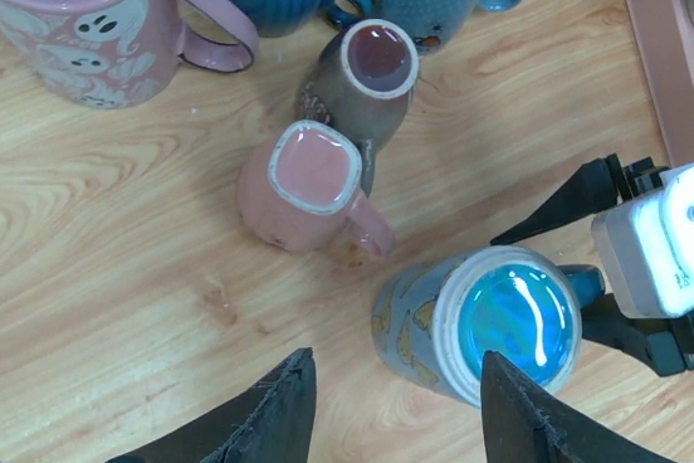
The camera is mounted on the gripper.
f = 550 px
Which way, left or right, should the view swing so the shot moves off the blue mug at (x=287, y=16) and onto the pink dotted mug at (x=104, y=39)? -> left
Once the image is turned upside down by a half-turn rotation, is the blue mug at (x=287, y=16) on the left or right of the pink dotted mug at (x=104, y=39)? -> left
